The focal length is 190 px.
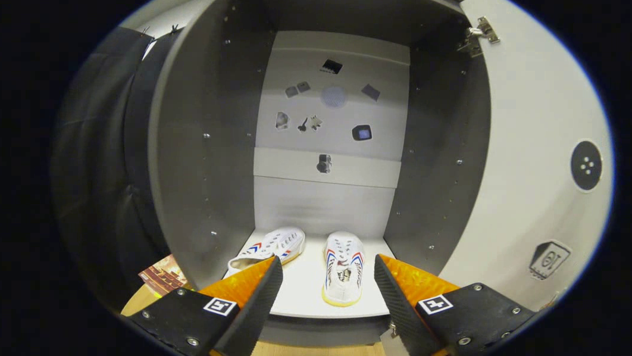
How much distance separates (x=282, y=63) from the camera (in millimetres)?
395

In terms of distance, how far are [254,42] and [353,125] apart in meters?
0.310

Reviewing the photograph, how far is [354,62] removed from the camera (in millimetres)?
393

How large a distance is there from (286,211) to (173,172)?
32.3cm

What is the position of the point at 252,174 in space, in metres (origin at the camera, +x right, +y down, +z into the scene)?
(-0.149, -0.009, 0.443)

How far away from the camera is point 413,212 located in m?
0.345

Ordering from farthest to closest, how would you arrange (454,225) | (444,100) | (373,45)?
(373,45) → (444,100) → (454,225)

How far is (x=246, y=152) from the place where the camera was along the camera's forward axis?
15.37 inches

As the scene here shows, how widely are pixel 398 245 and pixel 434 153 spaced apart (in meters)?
0.241

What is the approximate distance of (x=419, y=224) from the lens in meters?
0.313

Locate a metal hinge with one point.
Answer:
[481,30]

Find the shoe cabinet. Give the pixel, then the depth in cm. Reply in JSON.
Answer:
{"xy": [224, 153], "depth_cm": 29.8}

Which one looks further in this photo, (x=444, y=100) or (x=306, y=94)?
(x=306, y=94)

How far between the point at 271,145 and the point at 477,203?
0.414 m

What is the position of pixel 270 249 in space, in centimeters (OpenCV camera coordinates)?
(-8.5, 14.9, 32.7)

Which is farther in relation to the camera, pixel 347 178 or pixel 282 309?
pixel 347 178

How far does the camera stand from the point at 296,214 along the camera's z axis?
0.473 metres

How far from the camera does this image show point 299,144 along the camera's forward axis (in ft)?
1.432

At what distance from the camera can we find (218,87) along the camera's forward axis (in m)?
0.233
